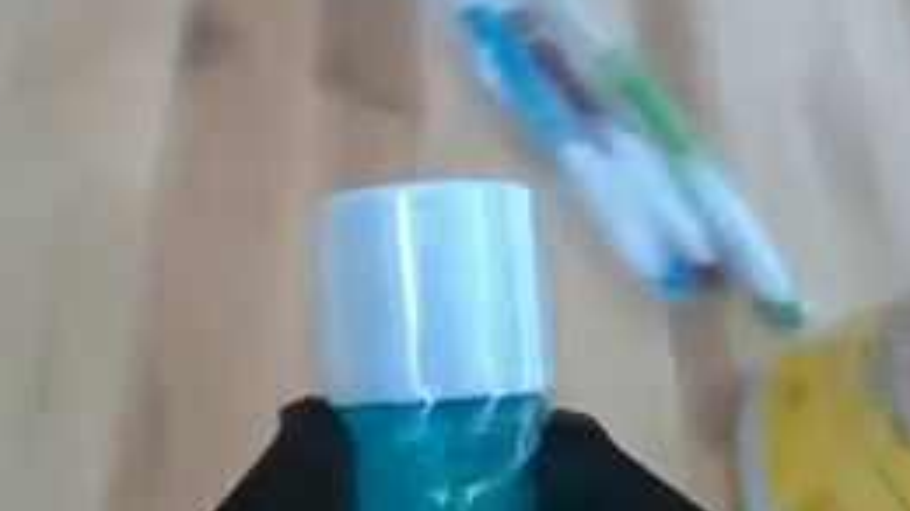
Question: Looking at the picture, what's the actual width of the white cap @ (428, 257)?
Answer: 2 cm.

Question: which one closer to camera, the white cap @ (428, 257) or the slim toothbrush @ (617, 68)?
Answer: The white cap.

